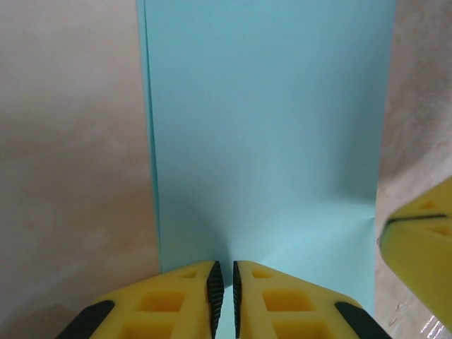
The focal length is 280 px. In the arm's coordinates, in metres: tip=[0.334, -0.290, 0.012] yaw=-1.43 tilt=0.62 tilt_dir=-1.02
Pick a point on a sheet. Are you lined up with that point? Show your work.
Sheet: at (269, 140)
Going straight down, the gripper lands at: (223, 273)
Gap right in the image ≈ 0.016 m
Gap up in the image ≈ 0.044 m
Image right, in the arm's axes = (cos(yaw), sin(yaw)) = (cos(-1.43), sin(-1.43)) = (0.140, -0.990)
Image up, in the arm's axes = (-sin(yaw), cos(yaw)) = (0.990, 0.140)
Move = gap right * image right + gap up * image up = 0.016 * (0.140, -0.990) + 0.044 * (0.990, 0.140) = (0.046, -0.010) m
Goal = tip + move = (0.334, -0.290) + (0.046, -0.010) = (0.380, -0.300) m
Distance to move = sqrt(0.046^2 + (-0.010)^2) = 0.047 m
Lined up (within 0.02 m)? 0.047 >= 0.02, so no
